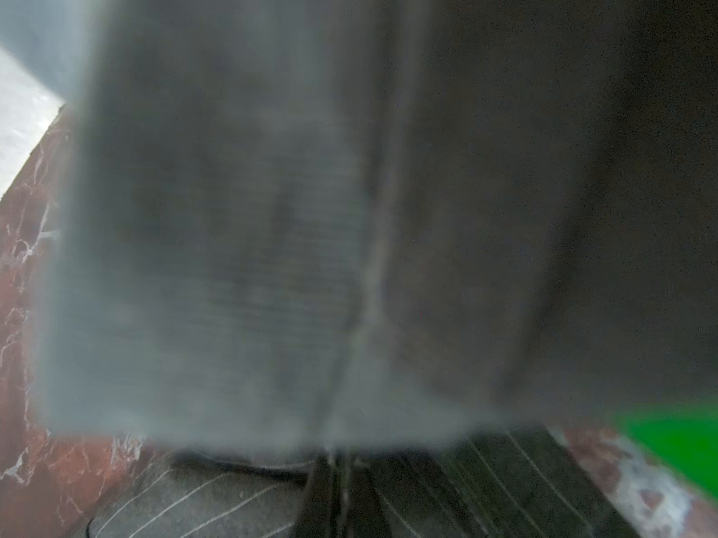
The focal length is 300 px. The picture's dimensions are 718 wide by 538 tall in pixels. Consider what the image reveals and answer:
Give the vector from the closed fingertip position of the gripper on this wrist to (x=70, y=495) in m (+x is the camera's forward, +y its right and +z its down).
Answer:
(0.088, -0.180, 0.088)

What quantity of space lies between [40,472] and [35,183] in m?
0.22

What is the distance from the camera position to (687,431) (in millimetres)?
93

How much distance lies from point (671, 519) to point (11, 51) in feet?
1.46

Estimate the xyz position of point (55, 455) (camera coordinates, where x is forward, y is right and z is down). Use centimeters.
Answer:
(19.1, -20.9, 12.1)

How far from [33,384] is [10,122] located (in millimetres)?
222

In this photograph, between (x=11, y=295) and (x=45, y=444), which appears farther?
(x=11, y=295)

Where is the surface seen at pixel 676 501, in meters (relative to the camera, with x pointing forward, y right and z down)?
(0.092, 0.088, 0.061)

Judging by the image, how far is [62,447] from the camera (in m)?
0.19

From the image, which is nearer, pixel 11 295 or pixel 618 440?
pixel 618 440

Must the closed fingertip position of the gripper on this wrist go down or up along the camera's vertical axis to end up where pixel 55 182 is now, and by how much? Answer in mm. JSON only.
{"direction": "up", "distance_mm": 118}

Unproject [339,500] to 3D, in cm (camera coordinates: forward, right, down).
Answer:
(6.5, -0.5, 4.7)

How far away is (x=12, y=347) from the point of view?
225 mm

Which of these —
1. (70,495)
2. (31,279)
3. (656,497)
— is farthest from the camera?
(31,279)

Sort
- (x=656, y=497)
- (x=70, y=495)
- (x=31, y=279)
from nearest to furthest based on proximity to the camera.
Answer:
(x=656, y=497)
(x=70, y=495)
(x=31, y=279)

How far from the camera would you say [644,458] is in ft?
0.31

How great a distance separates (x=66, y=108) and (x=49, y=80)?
0.087ft

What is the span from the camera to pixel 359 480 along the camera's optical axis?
0.07 m

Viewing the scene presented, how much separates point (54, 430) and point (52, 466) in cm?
2.2

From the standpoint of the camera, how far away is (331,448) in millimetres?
85

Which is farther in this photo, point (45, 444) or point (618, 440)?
point (45, 444)

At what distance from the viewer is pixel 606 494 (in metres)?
0.10

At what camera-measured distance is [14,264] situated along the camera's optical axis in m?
0.24

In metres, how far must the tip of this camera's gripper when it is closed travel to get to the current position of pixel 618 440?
0.09

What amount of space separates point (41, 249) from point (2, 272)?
0.217ft

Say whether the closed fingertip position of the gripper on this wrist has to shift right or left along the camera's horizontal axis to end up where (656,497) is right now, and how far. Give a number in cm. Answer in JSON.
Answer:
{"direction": "right", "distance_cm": 9.3}

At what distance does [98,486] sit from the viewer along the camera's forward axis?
0.17m
